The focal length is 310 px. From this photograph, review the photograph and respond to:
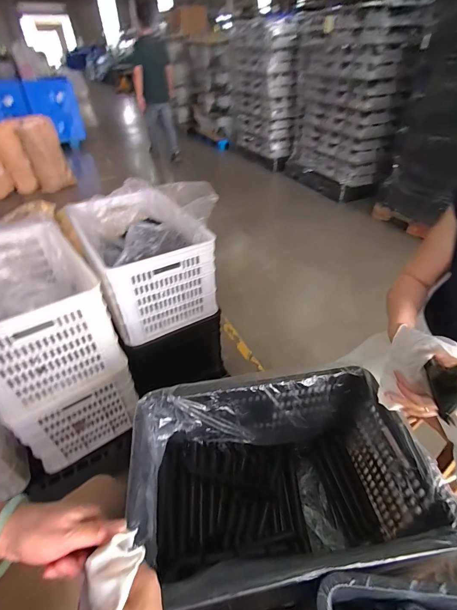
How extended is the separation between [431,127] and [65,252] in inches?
99.33

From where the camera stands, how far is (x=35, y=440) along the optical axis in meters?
0.88

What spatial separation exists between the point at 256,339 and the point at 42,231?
3.834ft

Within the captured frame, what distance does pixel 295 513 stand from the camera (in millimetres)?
734

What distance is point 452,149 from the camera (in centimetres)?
206.8

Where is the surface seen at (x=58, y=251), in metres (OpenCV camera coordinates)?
(-0.583, -0.178, 1.077)

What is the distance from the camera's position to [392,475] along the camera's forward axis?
24.22 inches

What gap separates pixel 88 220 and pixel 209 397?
0.79 m

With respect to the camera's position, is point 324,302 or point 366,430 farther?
point 324,302

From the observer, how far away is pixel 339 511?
2.414 ft

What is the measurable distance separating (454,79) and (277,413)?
8.247ft

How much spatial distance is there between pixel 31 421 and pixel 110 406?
0.22m

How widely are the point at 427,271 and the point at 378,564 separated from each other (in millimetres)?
544

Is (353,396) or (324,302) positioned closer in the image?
(353,396)

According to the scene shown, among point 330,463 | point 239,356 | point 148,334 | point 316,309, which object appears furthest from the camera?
point 316,309

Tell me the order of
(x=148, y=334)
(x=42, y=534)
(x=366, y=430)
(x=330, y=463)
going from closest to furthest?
(x=42, y=534) → (x=366, y=430) → (x=330, y=463) → (x=148, y=334)

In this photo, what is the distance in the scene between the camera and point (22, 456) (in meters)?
0.95

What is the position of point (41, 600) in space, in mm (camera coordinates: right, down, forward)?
(-271, 429, 426)

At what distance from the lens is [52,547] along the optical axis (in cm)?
30.9

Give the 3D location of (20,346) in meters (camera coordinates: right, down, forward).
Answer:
(-0.492, 0.101, 0.731)

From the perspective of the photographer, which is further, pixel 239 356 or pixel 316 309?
pixel 316 309

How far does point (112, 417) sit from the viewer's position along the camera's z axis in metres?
1.03

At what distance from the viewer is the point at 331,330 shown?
1699 millimetres
